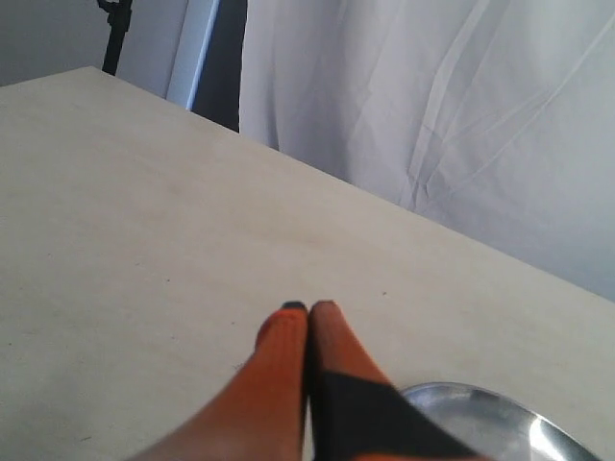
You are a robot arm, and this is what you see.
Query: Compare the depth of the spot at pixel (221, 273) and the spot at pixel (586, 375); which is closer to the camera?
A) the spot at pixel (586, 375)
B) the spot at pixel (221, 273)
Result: B
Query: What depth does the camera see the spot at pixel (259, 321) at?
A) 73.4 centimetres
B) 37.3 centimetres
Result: B
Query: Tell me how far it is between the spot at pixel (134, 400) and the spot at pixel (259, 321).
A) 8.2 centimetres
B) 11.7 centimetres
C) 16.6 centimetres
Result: B
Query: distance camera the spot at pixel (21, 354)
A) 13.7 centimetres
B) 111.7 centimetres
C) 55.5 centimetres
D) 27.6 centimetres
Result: D
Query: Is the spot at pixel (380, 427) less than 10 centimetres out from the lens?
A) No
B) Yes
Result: B
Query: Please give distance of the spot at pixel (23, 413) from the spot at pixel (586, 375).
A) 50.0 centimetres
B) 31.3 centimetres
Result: A
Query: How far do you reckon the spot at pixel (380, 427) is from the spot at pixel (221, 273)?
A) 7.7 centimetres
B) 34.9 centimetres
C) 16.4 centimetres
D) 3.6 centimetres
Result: B
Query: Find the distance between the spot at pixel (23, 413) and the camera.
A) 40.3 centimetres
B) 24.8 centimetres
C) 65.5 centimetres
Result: B
